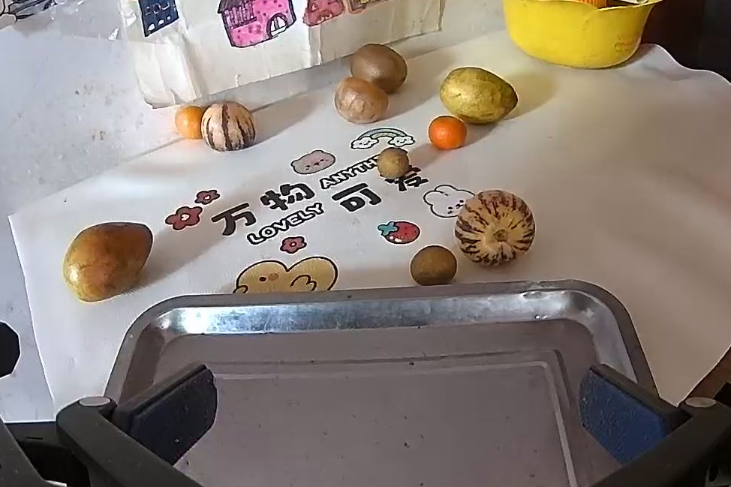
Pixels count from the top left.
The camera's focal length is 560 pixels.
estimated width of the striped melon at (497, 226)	53 millimetres
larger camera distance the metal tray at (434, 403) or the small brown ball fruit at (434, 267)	The small brown ball fruit
